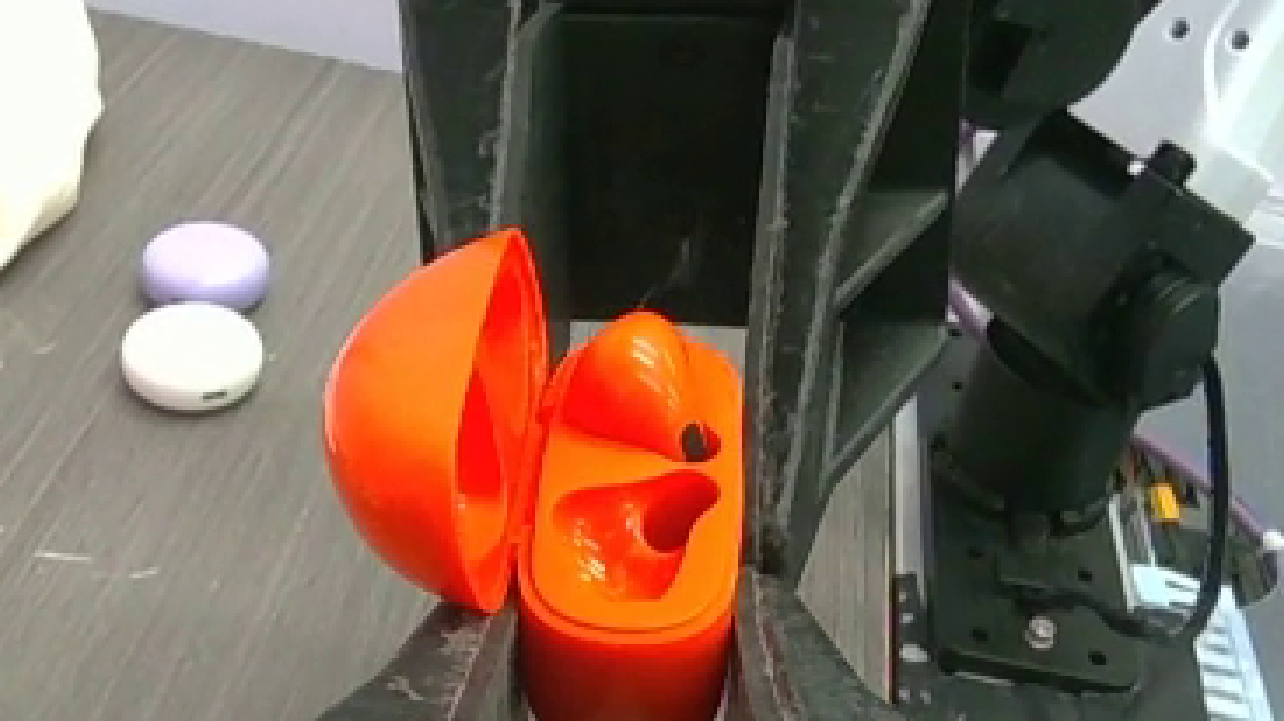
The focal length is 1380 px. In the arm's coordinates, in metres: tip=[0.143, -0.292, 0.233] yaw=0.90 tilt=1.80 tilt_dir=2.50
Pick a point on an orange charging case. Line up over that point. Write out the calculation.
Orange charging case: pixel (628, 593)
Spot straight below the gripper: (613, 593)
Offset right in the image ≈ -0.001 m
Offset up in the image ≈ -0.018 m
Image right, in the arm's axes = (cos(yaw), sin(yaw)) = (cos(0.90), sin(0.90)) = (0.622, 0.783)
Image up, in the arm's axes = (-sin(yaw), cos(yaw)) = (-0.783, 0.622)
Move = offset right × image right + offset up × image up = -0.001 × (0.622, 0.783) + (-0.018) × (-0.783, 0.622) = (0.013, -0.012) m
Target = tip + move = (0.143, -0.292) + (0.013, -0.012) = (0.156, -0.304) m
Distance to move = √(0.013² + (-0.012)²) = 0.018 m
Lined up already (within 0.02 m)? 0.018 < 0.02, so yes
